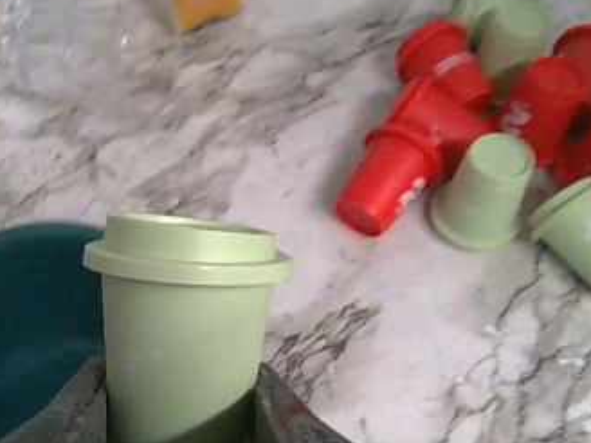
nearer item, pixel x=590, y=8 vs pixel x=512, y=301:
pixel x=512, y=301
Euclidean pixel x=168, y=2–pixel x=564, y=242 (cm):
23.1
pixel x=296, y=361 distance from viewpoint (cm):
27.7
Euclidean pixel x=283, y=353–pixel x=590, y=8 (cm):
27.3
distance from camera to pixel x=283, y=353 (cm):
27.9
